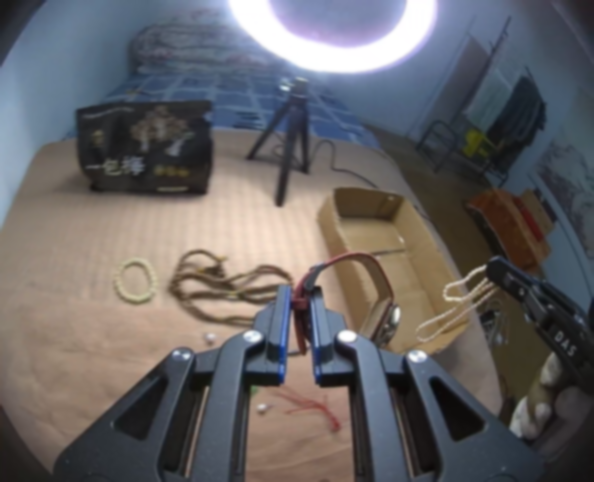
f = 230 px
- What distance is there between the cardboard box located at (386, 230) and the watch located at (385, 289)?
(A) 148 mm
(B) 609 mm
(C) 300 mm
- C
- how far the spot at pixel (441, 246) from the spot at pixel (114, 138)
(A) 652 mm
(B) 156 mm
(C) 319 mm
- A
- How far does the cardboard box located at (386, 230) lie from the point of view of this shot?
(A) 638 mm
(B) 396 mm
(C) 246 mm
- B
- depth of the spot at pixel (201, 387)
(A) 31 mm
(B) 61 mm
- B
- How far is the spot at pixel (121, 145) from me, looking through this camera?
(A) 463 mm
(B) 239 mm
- B
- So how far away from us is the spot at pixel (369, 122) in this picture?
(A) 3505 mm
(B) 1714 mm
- B
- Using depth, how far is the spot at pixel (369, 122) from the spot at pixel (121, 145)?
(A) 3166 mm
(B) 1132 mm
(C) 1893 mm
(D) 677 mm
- C
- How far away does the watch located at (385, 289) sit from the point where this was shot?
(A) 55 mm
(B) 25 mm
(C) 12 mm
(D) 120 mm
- D
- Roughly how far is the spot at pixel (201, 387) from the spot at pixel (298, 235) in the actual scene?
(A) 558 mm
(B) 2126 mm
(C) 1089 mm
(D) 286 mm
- D
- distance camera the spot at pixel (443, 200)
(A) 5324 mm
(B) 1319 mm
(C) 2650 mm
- B
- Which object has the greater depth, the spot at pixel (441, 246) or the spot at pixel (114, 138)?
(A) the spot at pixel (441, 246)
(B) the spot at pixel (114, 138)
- A
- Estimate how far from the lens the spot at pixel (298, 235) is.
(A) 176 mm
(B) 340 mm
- B
